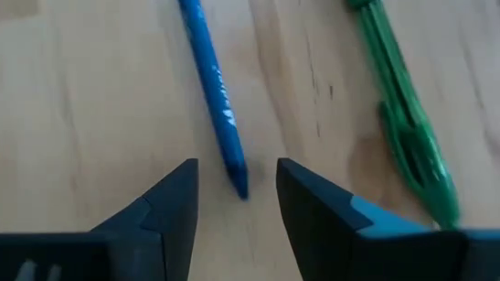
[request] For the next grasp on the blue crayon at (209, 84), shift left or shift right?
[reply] Left
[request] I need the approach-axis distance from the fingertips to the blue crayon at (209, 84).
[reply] 16 millimeters
